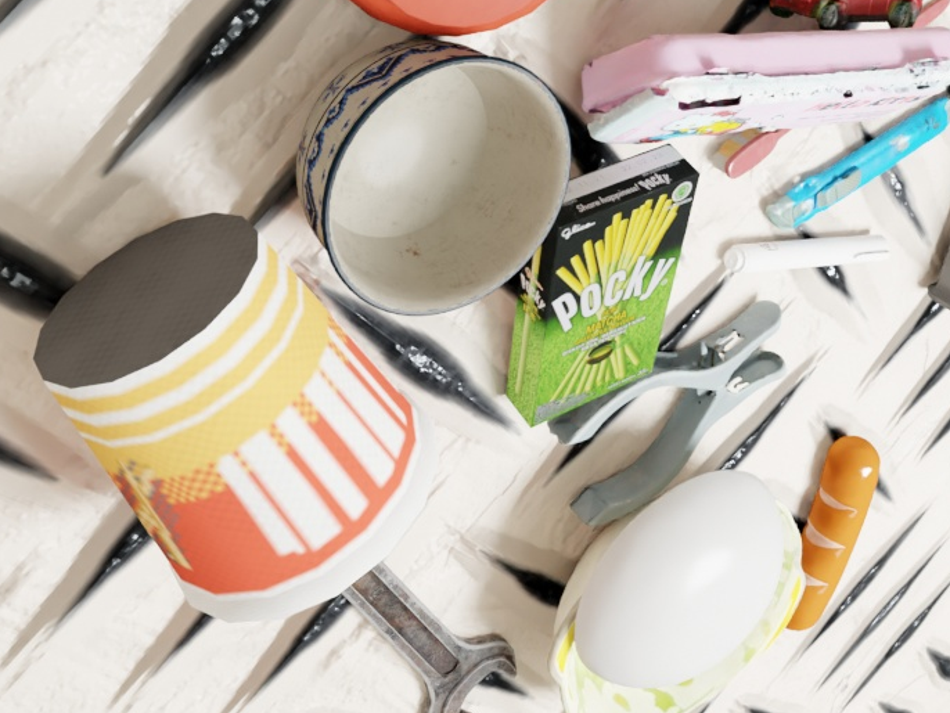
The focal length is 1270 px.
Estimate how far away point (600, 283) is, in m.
0.63
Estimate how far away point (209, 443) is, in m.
0.45
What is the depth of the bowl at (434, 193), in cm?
53.6
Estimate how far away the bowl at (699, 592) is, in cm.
73.5
